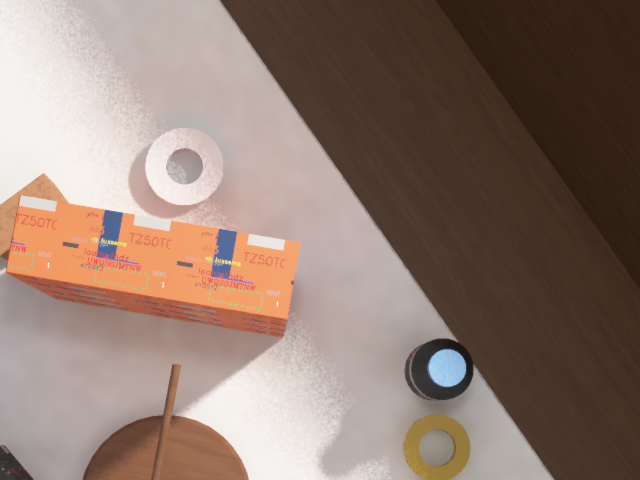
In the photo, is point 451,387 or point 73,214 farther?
point 451,387

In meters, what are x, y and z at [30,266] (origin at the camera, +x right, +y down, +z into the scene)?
(-0.203, 0.019, 1.208)

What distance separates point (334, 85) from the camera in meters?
2.34

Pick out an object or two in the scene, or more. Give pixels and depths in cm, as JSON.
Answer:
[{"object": "box", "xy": [153, 266], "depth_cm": 121.1}]

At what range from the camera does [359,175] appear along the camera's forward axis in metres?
2.33

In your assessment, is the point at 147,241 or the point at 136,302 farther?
the point at 136,302

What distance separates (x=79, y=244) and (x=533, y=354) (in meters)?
1.20

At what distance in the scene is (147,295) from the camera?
3.966 feet

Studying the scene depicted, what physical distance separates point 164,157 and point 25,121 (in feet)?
0.42

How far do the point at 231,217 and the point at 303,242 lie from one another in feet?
0.22

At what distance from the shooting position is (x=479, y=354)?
2307 mm

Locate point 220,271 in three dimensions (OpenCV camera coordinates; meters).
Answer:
(-0.070, 0.022, 1.212)

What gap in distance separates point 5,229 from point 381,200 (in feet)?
3.16

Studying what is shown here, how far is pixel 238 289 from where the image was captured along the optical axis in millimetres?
1211

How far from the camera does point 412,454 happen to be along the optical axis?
1.47 meters

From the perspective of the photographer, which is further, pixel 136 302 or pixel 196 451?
pixel 196 451

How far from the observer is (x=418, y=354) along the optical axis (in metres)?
1.42

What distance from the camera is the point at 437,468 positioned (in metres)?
1.47
